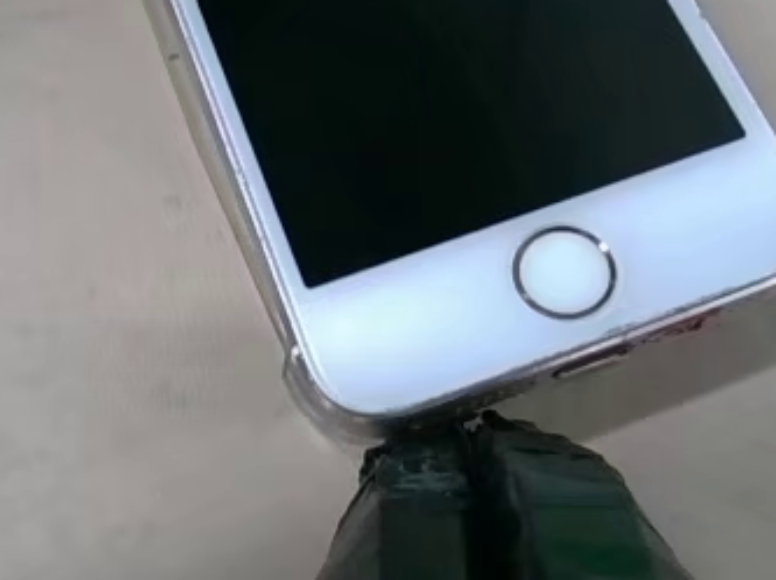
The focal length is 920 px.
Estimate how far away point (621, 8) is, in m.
0.11
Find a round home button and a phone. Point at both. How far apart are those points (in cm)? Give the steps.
Round home button: at (562, 264), depth ~ 9.7 cm
Phone: at (495, 159), depth ~ 10.2 cm
Difference in the image plane ~ 1.4 cm
Depth difference = 10.2 - 9.7 = 0.5 cm
Straight-line distance = sqrt(difference in the image plane**2 + depth difference**2) = sqrt(1.4**2 + 0.5**2) = 1.5 cm
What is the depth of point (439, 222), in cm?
9.9
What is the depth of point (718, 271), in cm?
9.8
